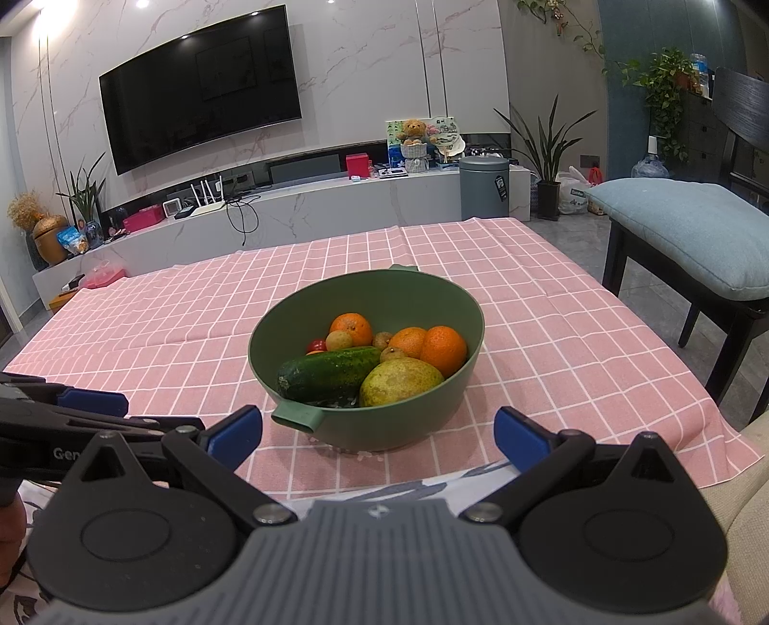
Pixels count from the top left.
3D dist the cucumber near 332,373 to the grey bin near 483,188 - 1530 millimetres
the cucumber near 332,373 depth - 278 millimetres
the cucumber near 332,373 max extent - 77 millimetres
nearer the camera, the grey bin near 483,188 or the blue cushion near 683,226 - the blue cushion
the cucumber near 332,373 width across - 40 millimetres
